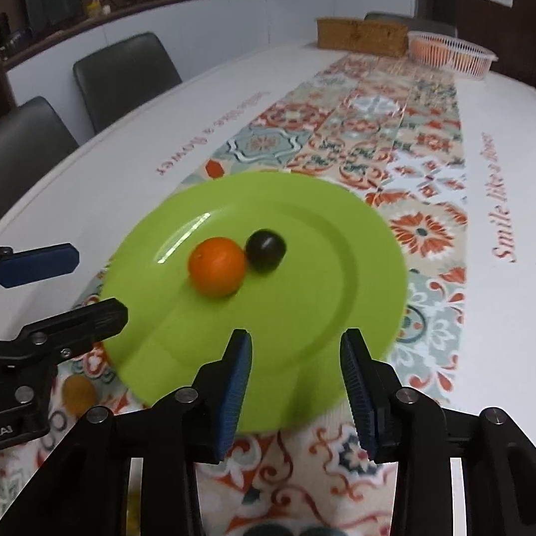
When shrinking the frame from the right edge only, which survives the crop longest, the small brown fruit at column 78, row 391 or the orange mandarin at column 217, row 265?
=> the small brown fruit
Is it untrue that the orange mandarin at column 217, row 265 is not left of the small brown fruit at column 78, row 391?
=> no
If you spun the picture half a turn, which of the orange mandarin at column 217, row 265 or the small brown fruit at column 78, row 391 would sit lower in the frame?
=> the orange mandarin
